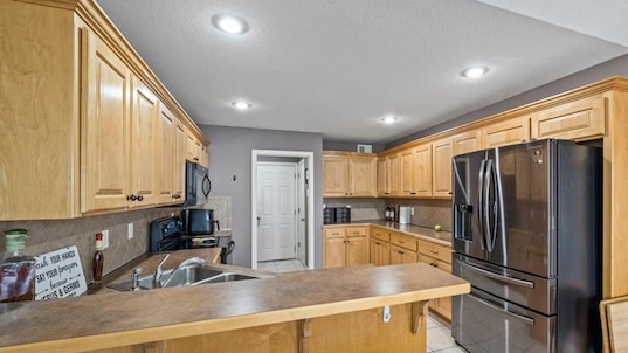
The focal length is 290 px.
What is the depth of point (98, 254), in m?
1.797
